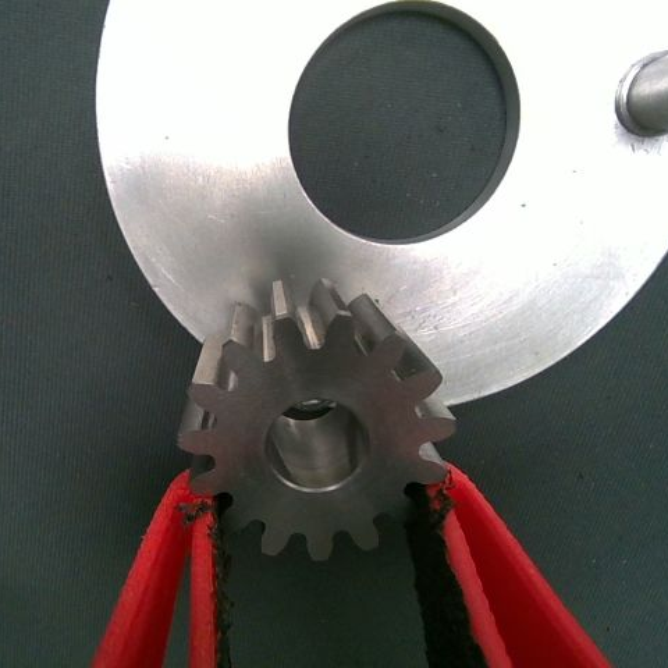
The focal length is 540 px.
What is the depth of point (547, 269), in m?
0.124
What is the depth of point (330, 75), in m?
0.117
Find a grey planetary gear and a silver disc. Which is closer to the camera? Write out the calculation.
Grey planetary gear: at (312, 423), depth ≈ 9.8 cm
Silver disc: at (582, 209), depth ≈ 11.9 cm
Comparison: 9.8 < 11.9
Answer: grey planetary gear
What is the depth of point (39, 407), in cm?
14.4
